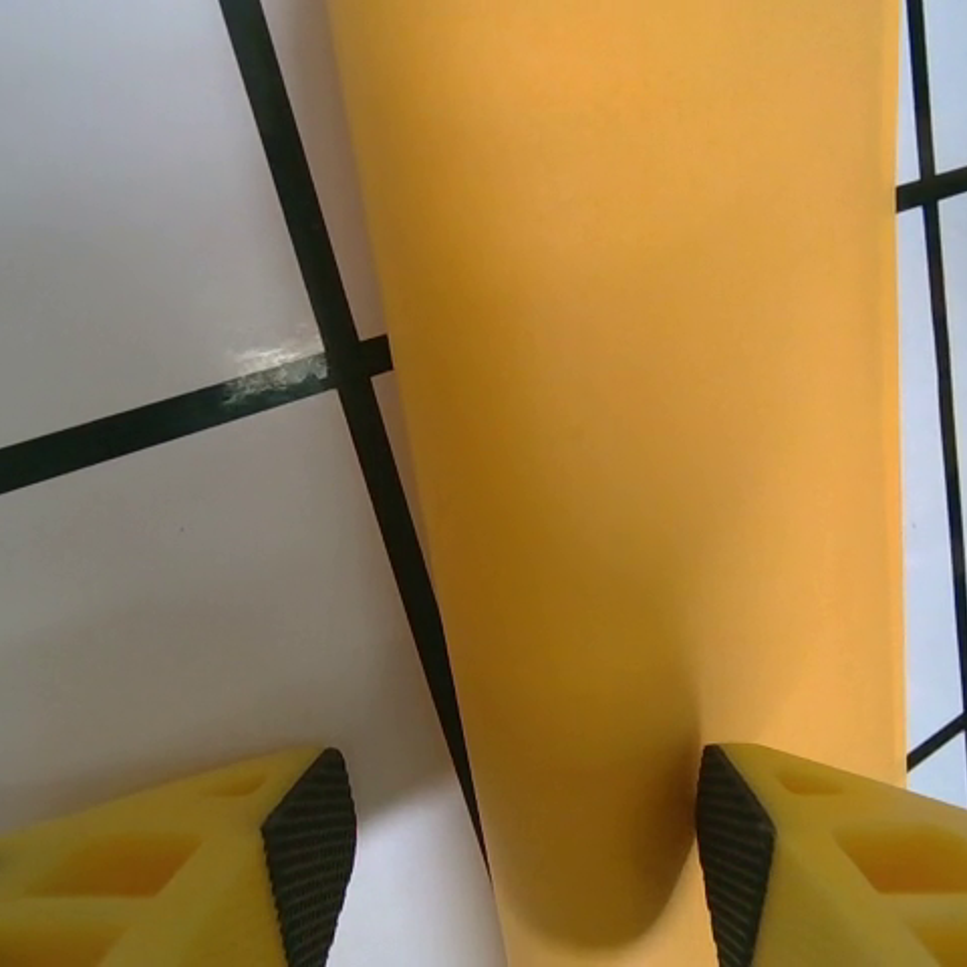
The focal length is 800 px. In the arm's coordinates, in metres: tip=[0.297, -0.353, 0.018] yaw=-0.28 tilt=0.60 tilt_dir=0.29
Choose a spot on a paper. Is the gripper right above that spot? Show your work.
Paper: pixel (633, 403)
Where the gripper would land: (507, 767)
Gap right in the image ≈ 0.015 m
Gap up in the image ≈ 0.044 m
Image right, in the arm's axes = (cos(yaw), sin(yaw)) = (cos(-0.28), sin(-0.28)) = (0.961, -0.276)
Image up, in the arm's axes = (-sin(yaw), cos(yaw)) = (0.276, 0.961)
Move = gap right × image right + gap up × image up = 0.015 × (0.961, -0.276) + 0.044 × (0.276, 0.961) = (0.027, 0.038) m
Goal = tip + move = (0.297, -0.353) + (0.027, 0.038) = (0.324, -0.315) m
Length of the move = √(0.027² + 0.038²) = 0.047 m
Lined up (within 0.02 m)? 0.047 ≥ 0.02, so no
